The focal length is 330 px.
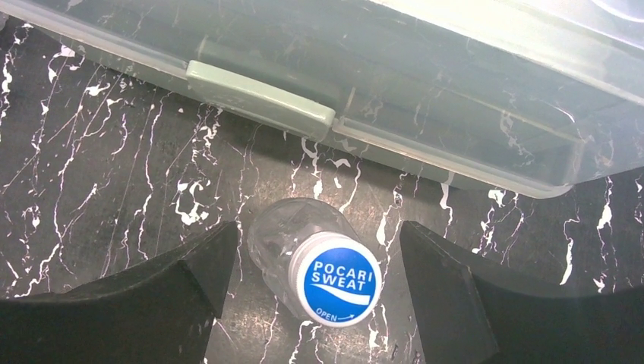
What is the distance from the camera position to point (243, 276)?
306 mm

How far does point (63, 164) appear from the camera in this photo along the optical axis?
30.1 centimetres

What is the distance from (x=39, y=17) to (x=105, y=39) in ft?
0.14

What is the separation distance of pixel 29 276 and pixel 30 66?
0.639 feet

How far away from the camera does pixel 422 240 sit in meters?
0.11

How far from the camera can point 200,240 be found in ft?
0.38

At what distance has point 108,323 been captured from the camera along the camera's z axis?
0.197ft

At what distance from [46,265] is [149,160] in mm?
128

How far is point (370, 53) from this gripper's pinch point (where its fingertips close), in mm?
84

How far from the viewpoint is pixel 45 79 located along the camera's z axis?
1.009ft

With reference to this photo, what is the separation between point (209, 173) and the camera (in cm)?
31.3

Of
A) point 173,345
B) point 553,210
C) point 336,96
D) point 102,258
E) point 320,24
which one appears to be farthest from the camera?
point 553,210

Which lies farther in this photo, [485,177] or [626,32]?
[485,177]

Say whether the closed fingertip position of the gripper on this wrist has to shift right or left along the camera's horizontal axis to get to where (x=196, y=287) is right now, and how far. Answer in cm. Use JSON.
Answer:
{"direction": "left", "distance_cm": 3.7}

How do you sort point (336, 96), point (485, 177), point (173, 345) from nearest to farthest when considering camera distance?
point (173, 345) < point (336, 96) < point (485, 177)

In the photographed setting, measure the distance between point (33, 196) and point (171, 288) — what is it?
1.009 feet

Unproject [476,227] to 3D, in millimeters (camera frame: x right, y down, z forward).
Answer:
(155, 42, 331)

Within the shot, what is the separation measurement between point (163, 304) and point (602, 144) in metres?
0.20

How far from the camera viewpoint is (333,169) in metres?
0.33

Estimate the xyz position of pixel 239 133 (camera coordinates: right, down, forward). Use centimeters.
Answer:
(-8.0, -5.1, 31.9)

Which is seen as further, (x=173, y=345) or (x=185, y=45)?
(x=185, y=45)

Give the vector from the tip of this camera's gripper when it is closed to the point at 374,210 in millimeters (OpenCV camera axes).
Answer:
(52, 6, 175)

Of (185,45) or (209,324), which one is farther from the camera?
(185,45)

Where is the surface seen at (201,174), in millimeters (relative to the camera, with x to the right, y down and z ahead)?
(-115, -11, 312)

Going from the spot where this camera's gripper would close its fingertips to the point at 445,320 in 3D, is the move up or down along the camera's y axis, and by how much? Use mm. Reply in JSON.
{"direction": "down", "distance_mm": 20}

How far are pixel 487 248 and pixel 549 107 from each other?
0.21 m

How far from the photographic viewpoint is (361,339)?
30.9 centimetres
